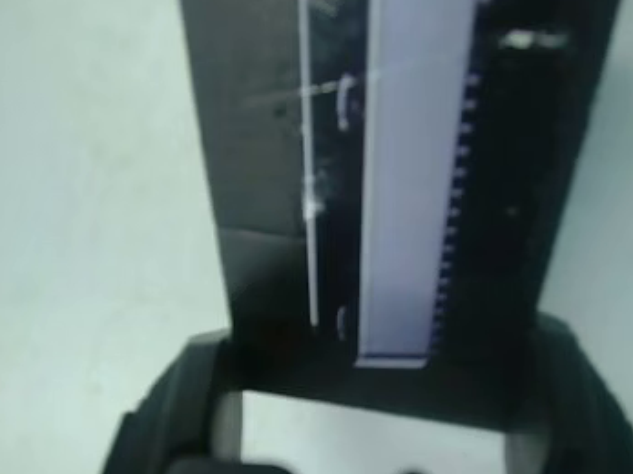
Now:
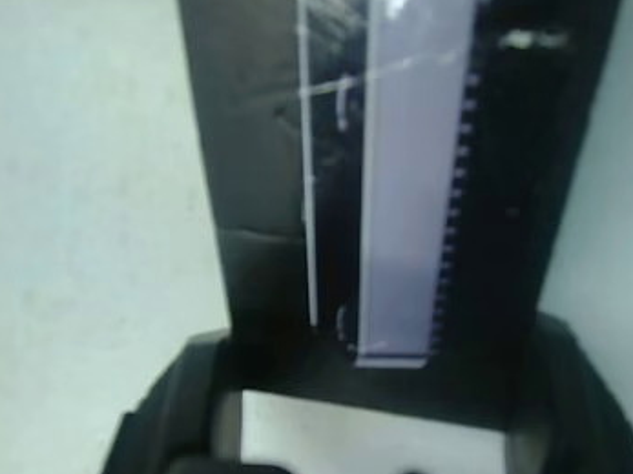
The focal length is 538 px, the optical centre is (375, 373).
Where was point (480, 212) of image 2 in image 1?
on the gripper
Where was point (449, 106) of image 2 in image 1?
moved
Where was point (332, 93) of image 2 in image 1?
moved
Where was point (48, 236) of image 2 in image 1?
[138, 102]
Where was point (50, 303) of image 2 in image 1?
[128, 160]
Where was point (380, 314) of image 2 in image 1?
moved
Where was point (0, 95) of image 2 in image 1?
out of view
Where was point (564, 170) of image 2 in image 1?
on the gripper
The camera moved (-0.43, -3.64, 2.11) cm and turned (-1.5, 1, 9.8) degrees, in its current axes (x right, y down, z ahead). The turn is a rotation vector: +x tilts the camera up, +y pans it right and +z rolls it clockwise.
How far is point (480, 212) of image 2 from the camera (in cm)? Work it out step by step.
Match in image 1: it moves with the camera, so can't triangulate
Depth by eye ≈ 8.2 cm
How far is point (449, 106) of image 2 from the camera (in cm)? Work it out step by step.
Match in image 1: it moved, so can't triangulate
Depth by eye ≈ 7.4 cm
